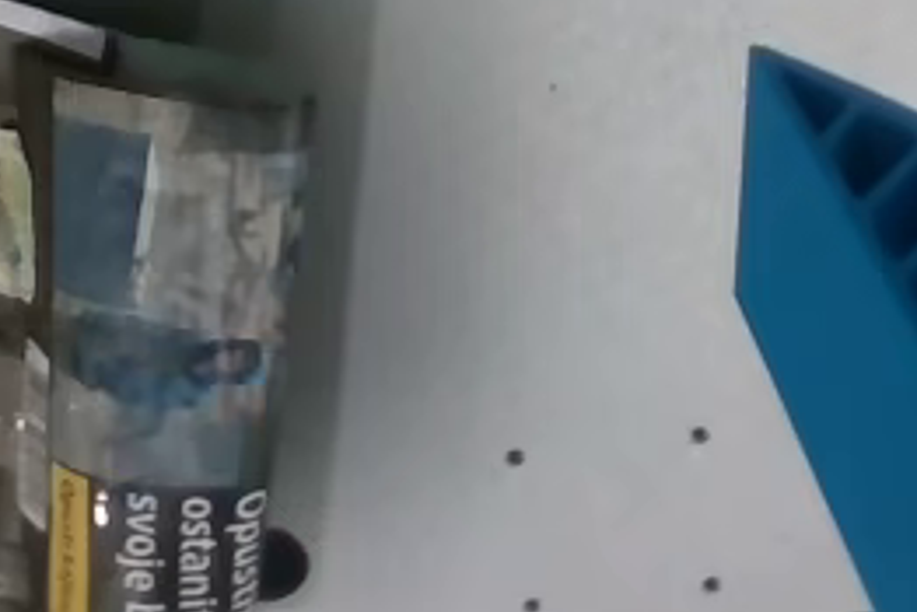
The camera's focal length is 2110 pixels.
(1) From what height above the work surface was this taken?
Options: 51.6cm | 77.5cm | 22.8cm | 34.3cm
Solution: 34.3cm
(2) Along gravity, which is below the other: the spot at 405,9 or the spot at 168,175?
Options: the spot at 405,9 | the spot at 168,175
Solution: the spot at 405,9
